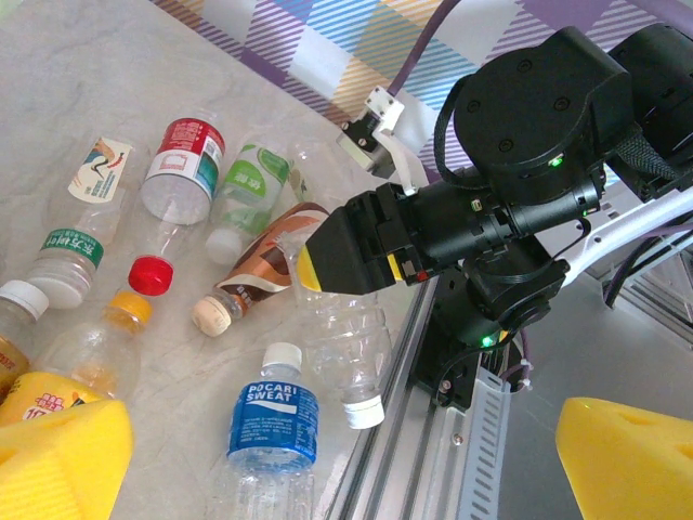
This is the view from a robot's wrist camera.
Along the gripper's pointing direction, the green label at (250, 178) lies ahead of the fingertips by 35.1 cm.
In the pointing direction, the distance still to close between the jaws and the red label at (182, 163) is 32.1 cm.
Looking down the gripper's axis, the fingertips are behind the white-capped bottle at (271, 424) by 13.8 cm.
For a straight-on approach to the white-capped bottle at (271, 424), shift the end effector 4.6 cm left and 14.9 cm down.
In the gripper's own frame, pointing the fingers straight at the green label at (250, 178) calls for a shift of 9.0 cm left and 3.9 cm down.
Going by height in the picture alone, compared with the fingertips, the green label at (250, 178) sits higher.
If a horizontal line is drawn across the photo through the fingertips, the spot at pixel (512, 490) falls below it.
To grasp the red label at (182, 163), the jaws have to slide left.
